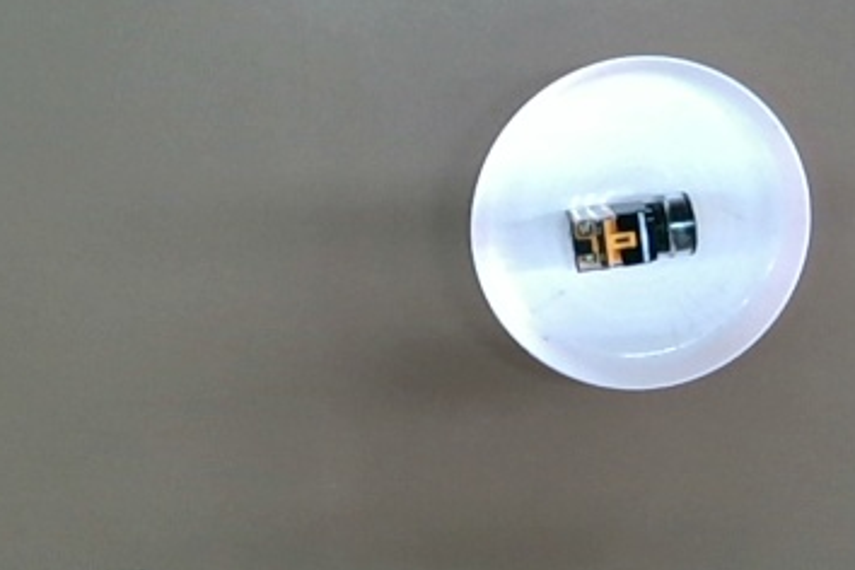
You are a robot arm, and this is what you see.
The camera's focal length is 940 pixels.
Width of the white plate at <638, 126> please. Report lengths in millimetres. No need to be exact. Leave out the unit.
184
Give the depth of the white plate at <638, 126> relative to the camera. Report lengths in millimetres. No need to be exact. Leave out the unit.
507
